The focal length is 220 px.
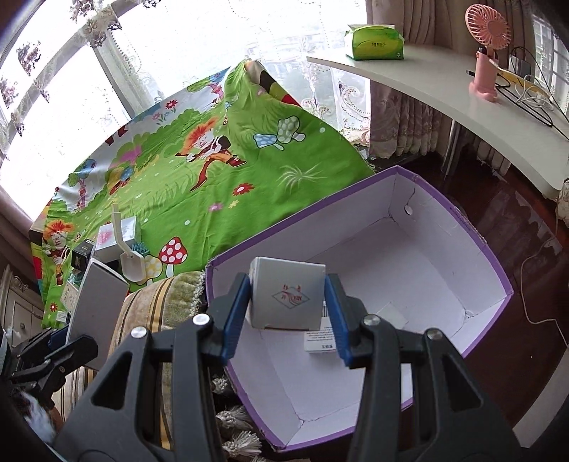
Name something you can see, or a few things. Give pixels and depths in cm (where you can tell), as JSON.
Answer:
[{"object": "curved white shelf", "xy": [445, 92], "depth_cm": 23.5}, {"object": "pink fan", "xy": [487, 46]}, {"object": "open purple box", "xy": [480, 249]}, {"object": "small white labelled carton", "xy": [320, 343], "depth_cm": 23.5}, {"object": "green tissue pack", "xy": [375, 43], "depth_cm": 34.2}, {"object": "small grey square box", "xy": [288, 297], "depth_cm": 11.3}]

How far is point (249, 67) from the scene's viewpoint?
39.1 centimetres

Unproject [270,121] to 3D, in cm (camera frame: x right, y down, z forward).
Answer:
(-3.3, -19.3, 39.0)

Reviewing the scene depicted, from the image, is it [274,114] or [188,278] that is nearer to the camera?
[188,278]

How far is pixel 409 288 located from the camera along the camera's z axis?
27.9 cm

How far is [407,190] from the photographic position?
0.944 feet

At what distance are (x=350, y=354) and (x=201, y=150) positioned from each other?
0.514m

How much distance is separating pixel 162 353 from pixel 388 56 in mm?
596

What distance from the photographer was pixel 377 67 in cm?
33.9

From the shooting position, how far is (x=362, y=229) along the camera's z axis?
357 millimetres

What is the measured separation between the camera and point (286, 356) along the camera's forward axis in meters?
0.264

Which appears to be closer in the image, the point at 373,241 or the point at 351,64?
the point at 373,241

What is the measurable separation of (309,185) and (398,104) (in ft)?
2.602

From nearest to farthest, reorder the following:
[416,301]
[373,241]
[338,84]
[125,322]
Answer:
[125,322] < [416,301] < [373,241] < [338,84]

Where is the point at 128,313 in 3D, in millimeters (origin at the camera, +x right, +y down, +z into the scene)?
(-169, 98, 171)

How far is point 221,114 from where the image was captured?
1.620ft

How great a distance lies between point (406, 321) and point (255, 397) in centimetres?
20.0

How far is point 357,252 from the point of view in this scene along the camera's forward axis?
33.6 centimetres
